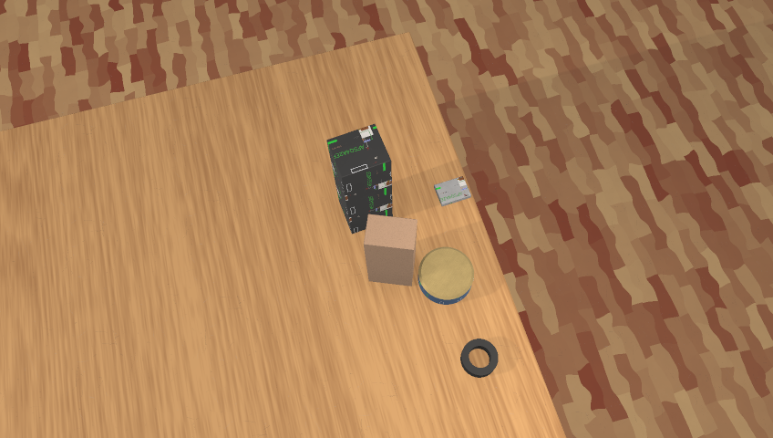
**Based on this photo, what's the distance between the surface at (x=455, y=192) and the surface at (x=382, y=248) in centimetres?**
24 centimeters

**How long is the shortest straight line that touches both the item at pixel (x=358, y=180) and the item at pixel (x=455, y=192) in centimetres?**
8 centimeters

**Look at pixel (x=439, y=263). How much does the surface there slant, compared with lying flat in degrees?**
0 deg

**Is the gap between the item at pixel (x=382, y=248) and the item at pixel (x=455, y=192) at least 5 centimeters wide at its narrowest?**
yes

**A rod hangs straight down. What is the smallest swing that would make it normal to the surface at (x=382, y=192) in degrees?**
90 deg

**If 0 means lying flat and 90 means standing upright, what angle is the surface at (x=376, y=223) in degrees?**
0 deg

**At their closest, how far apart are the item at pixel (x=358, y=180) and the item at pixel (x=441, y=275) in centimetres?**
9 centimeters

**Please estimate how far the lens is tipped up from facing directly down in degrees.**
24 deg

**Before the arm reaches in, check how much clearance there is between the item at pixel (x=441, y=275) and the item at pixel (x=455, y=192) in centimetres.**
8 centimeters

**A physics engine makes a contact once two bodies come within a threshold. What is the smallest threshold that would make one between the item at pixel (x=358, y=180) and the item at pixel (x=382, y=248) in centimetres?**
5 centimeters

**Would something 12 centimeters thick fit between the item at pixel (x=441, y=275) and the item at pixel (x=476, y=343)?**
no

